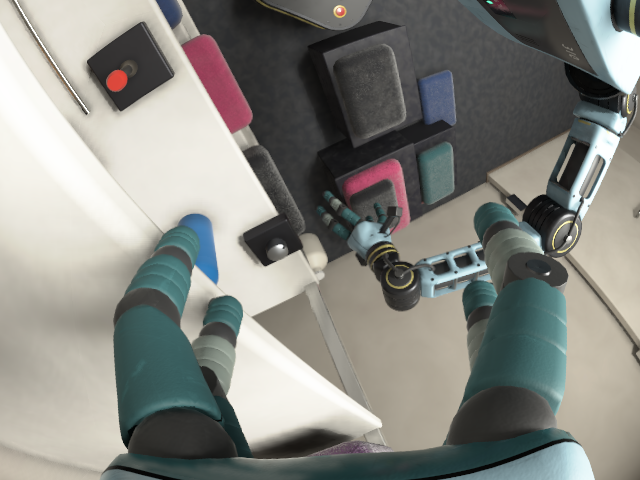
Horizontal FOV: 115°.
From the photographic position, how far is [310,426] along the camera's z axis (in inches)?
14.36

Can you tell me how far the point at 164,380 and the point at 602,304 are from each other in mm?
2159

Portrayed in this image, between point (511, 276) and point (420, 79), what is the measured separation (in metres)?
1.634

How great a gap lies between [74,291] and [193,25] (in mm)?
1042

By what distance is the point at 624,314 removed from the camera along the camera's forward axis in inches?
46.06

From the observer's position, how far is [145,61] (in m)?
0.349

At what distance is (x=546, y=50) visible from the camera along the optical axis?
0.310m

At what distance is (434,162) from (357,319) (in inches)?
39.49

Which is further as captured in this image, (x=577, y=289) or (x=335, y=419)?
(x=577, y=289)

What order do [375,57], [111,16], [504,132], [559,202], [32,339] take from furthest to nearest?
[504,132]
[375,57]
[559,202]
[111,16]
[32,339]

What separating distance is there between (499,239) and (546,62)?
2430 millimetres

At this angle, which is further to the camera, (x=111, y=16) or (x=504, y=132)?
(x=504, y=132)

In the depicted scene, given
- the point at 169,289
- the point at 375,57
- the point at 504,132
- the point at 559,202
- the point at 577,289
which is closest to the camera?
the point at 169,289

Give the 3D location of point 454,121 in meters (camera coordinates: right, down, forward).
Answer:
(0.764, -0.673, 1.614)

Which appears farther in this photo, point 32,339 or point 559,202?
point 559,202

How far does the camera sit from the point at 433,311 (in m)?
1.733

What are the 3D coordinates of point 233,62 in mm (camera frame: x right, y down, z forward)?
(-355, -728, 1134)

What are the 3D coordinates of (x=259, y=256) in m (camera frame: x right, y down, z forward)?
(-0.129, 0.035, 0.671)

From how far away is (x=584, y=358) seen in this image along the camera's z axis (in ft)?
4.001

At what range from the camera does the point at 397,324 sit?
176.0cm

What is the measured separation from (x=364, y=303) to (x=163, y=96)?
1.700 metres

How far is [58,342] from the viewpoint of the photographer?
0.122 m

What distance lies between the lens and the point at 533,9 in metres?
0.223
